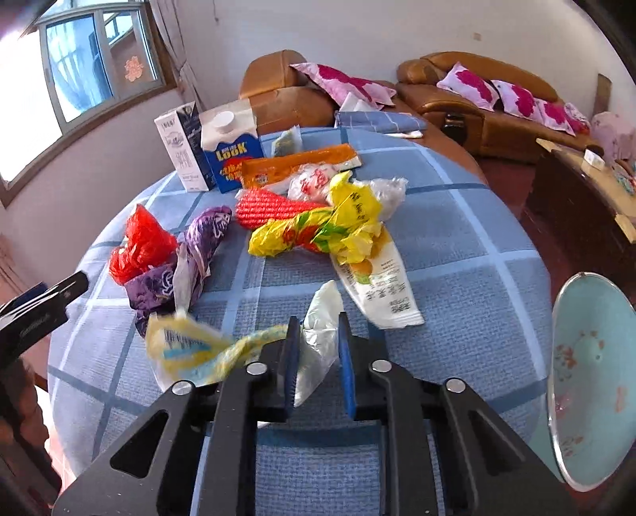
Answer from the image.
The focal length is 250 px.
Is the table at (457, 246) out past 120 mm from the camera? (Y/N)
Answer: Y
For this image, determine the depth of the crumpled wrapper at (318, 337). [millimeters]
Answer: The distance from the camera to the crumpled wrapper at (318, 337) comes out to 110 mm.
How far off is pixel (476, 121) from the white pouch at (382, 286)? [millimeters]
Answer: The vector from the white pouch at (382, 286) to pixel (476, 121) has a length of 1792 mm.
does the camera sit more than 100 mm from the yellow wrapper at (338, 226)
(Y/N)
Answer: Y
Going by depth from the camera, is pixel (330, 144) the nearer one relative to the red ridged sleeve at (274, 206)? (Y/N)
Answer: N
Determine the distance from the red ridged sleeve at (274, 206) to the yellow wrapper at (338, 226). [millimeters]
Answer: The straight-line distance between the red ridged sleeve at (274, 206) and the yellow wrapper at (338, 226) is 78 mm.
